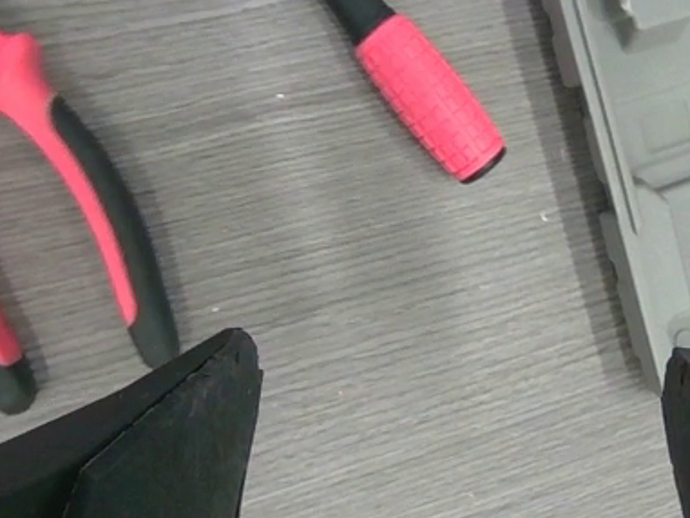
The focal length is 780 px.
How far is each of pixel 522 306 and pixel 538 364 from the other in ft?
0.074

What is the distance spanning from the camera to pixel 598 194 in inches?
10.65

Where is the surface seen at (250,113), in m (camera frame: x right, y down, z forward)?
(-0.028, -0.046, 0.254)

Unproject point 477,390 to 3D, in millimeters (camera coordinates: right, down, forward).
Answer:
(47, 46, 273)

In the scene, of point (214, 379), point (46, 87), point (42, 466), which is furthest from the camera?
point (46, 87)

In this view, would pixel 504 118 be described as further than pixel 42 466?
Yes

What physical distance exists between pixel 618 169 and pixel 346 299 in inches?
3.96

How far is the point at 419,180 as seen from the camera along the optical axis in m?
0.262

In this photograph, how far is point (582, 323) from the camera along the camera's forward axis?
0.903ft

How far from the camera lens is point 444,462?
0.901 feet

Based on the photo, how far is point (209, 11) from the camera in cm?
24.9

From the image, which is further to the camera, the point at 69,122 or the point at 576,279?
the point at 576,279

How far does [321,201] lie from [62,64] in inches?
3.35

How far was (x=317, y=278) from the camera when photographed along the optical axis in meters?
0.262

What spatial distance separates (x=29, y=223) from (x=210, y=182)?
0.174 feet

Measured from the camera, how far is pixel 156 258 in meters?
0.255

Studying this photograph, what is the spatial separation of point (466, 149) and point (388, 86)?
0.031m

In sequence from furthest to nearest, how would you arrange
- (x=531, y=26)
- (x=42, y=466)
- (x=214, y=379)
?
(x=531, y=26), (x=214, y=379), (x=42, y=466)

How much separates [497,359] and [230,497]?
156 millimetres

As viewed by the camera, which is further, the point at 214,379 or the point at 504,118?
the point at 504,118

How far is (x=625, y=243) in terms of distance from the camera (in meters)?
0.253

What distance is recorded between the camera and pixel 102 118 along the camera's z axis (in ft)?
0.816

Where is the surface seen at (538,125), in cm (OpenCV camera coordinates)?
(6.7, -4.6, 26.5)
